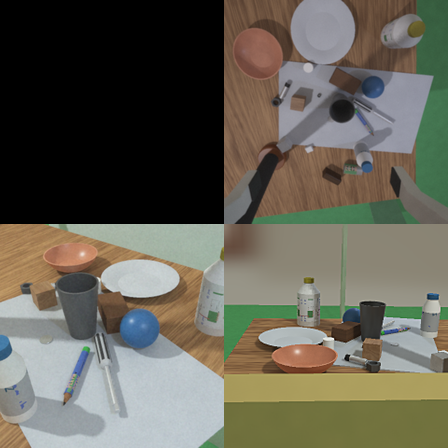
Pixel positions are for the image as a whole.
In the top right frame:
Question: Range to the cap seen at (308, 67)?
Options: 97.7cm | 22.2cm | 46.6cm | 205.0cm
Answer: 46.6cm

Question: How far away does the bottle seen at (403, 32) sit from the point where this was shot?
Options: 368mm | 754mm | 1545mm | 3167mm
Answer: 368mm

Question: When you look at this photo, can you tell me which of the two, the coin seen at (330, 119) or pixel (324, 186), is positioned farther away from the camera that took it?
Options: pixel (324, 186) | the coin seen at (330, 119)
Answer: pixel (324, 186)

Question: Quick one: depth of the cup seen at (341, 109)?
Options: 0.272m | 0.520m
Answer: 0.520m

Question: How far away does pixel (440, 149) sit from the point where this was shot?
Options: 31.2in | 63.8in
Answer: 63.8in

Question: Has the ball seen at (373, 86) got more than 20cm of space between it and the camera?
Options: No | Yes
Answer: Yes

